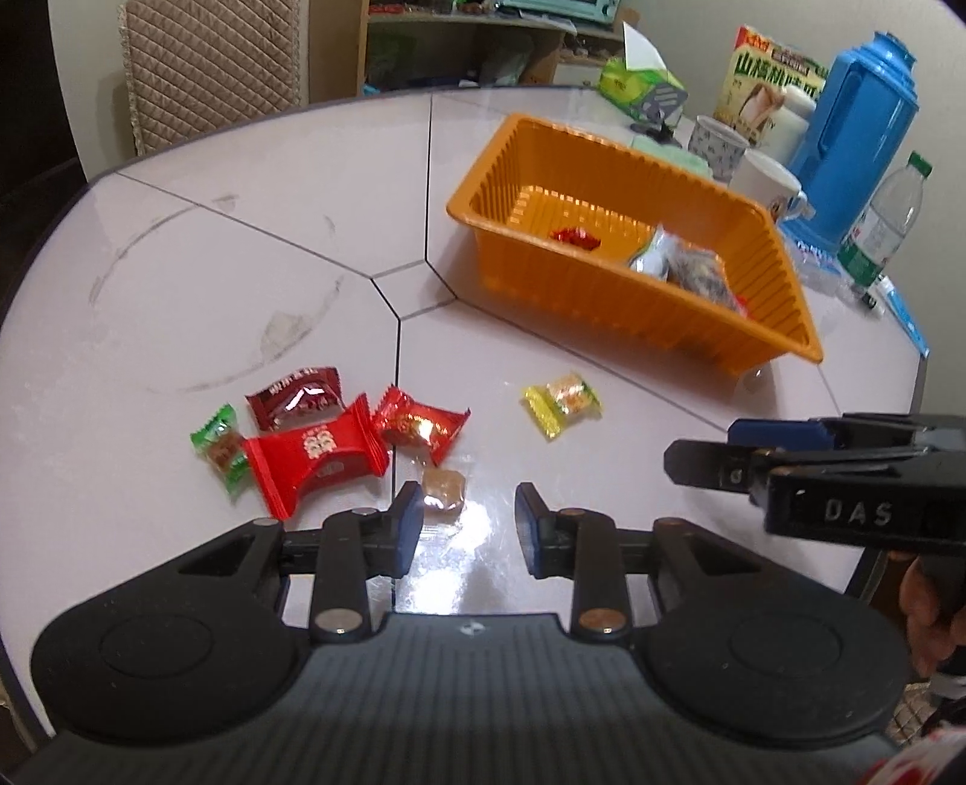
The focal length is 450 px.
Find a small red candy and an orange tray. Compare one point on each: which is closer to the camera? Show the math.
Small red candy: pixel (404, 421), depth ≈ 22.6 cm
Orange tray: pixel (541, 178), depth ≈ 39.7 cm
Depths: 22.6 < 39.7
Closer: small red candy
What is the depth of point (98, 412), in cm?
21.0
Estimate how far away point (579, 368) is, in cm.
28.5
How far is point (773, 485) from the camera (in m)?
0.108
